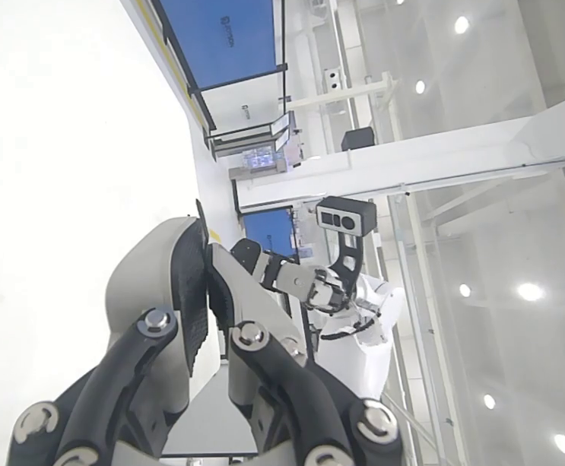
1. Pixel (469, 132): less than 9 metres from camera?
Yep.
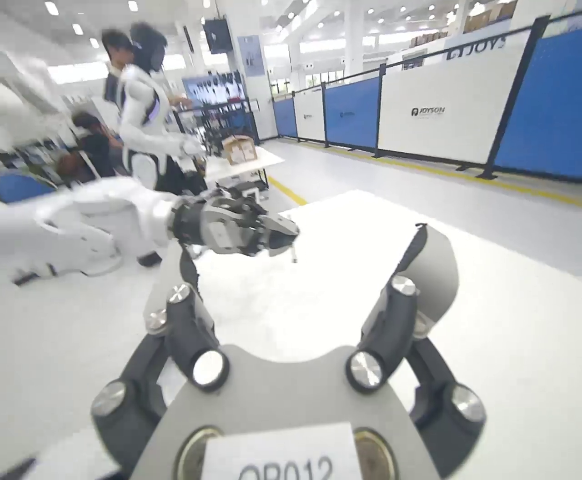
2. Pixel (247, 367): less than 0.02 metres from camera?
Nope.
